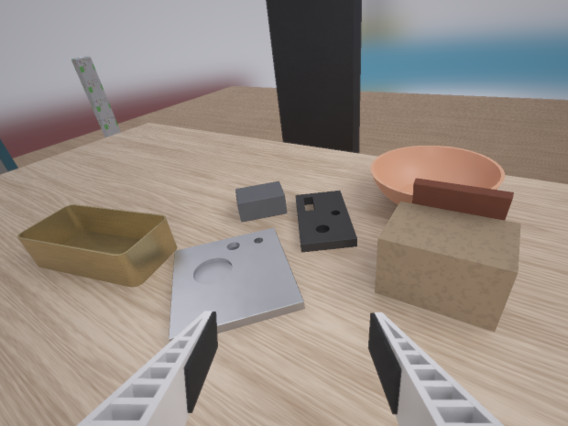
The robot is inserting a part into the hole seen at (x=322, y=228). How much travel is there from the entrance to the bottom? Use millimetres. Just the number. 6
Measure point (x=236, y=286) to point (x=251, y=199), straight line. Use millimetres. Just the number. 109
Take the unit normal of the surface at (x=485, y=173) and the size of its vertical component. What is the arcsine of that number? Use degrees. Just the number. 30
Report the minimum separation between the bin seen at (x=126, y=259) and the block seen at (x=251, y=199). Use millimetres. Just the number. 68
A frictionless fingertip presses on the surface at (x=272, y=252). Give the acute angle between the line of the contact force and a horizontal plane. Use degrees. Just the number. 90
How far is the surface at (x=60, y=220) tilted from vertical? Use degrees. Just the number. 0
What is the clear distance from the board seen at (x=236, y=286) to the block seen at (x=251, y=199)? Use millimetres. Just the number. 32
